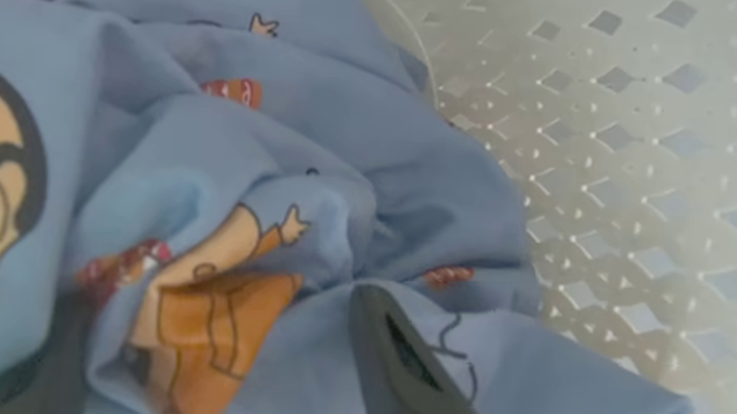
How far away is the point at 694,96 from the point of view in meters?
0.118

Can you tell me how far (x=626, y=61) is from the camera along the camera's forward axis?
4.84 inches

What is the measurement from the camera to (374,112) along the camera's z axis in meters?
0.136

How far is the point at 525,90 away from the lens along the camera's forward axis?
0.468 ft

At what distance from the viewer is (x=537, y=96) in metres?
0.141

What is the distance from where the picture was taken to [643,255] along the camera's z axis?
138 mm

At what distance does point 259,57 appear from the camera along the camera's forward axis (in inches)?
4.88

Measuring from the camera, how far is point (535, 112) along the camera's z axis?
0.144m

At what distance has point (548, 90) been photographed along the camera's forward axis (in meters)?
0.139
